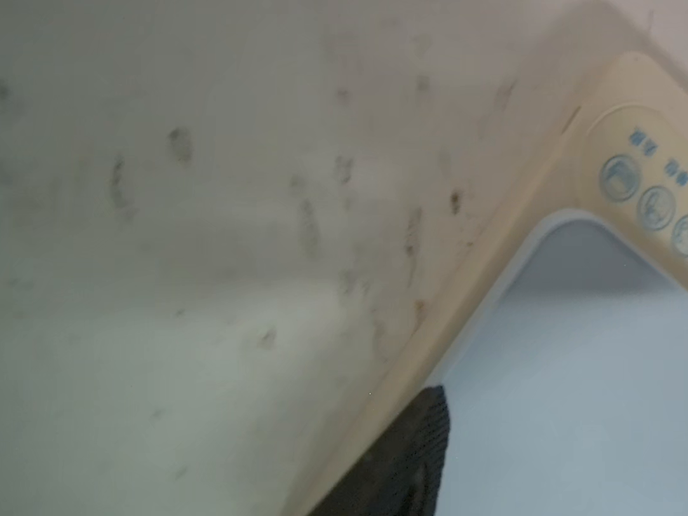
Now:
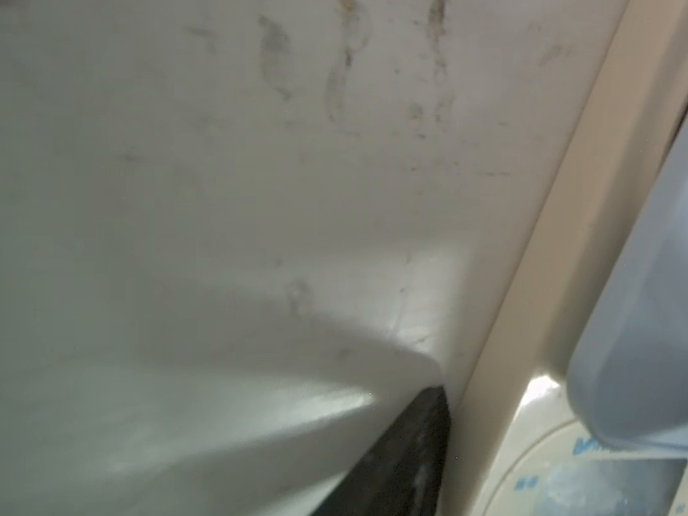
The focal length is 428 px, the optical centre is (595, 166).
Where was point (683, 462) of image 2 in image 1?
out of view
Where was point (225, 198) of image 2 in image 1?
[345, 424]
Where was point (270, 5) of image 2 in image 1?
[376, 314]
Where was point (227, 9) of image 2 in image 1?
[355, 320]
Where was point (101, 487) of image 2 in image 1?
out of view
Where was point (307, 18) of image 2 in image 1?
[395, 316]
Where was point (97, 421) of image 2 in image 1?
out of view
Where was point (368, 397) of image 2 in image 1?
out of view
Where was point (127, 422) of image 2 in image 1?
out of view
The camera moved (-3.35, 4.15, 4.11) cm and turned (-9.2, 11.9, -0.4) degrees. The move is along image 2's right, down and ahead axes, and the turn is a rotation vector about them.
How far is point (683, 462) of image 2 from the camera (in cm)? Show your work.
In image 1: out of view, so can't triangulate
Depth ≈ 11.9 cm
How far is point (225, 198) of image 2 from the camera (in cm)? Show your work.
In image 1: (345, 424)
Lens distortion: small, but non-square pixels can throw off triangulation
Depth ≈ 6.6 cm
